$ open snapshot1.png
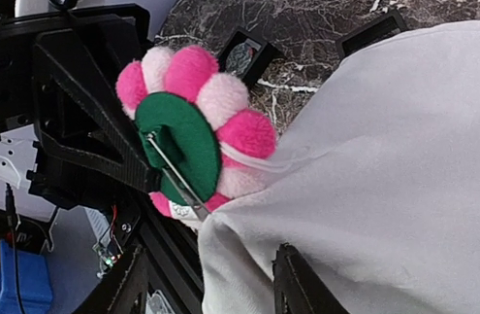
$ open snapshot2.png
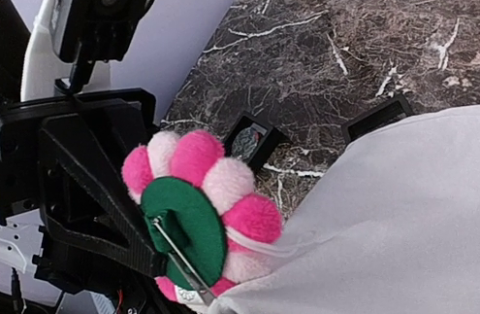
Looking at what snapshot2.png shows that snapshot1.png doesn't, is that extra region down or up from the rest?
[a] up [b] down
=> a
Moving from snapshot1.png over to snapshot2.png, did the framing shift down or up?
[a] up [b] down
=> a
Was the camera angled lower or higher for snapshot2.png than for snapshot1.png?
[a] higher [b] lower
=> a
